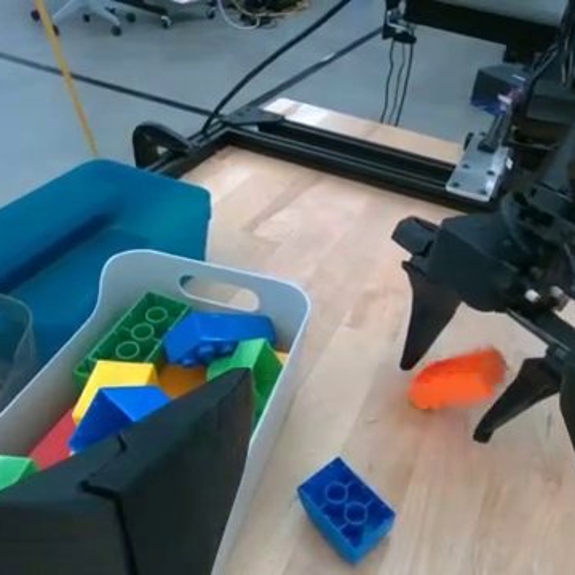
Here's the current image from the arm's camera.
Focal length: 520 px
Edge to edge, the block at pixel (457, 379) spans 3 cm.
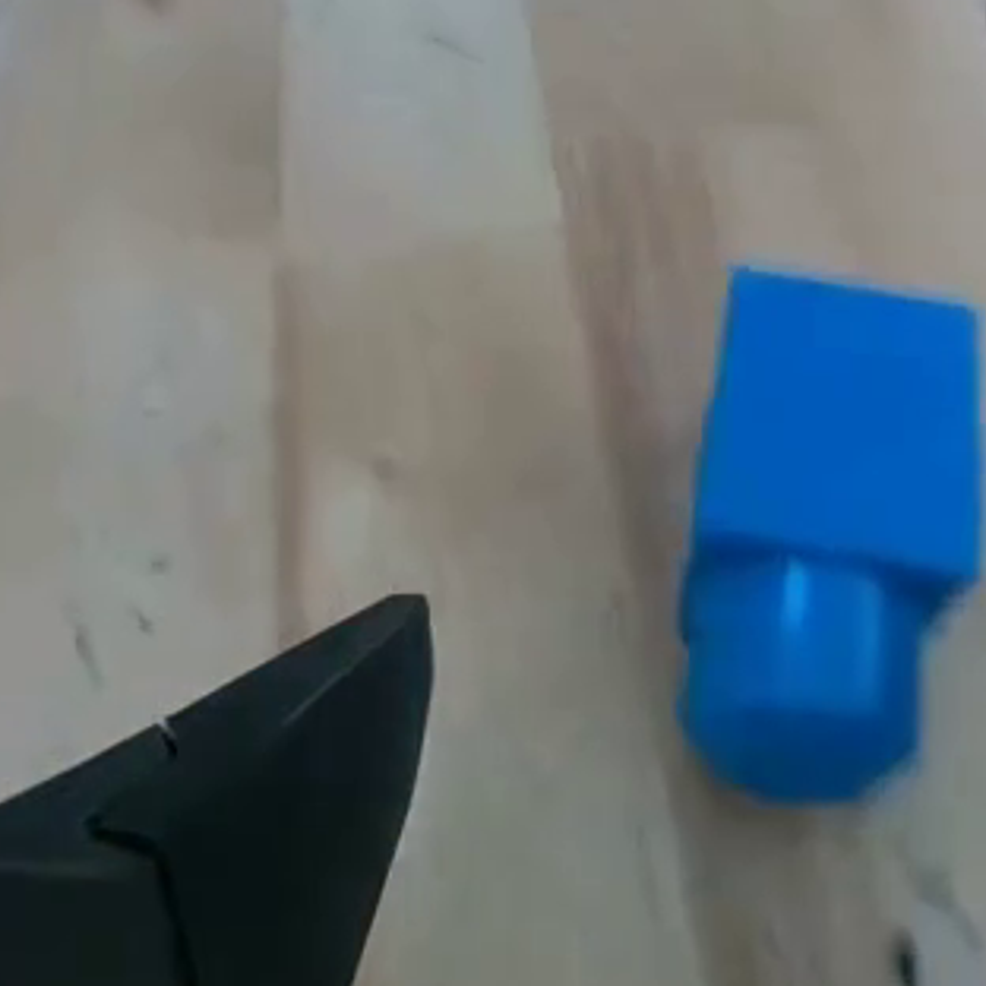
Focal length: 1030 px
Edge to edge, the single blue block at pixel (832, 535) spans 3 cm.
